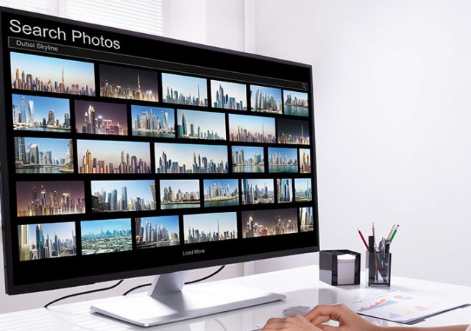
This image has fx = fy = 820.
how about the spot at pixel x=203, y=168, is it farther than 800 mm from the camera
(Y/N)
Y

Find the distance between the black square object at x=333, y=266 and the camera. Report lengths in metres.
2.256 m

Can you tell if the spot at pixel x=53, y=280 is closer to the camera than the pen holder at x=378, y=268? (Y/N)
Y

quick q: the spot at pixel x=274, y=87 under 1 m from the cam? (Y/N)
N

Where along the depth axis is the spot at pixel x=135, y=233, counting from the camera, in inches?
74.0 in

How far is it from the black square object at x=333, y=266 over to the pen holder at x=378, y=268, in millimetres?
125 mm

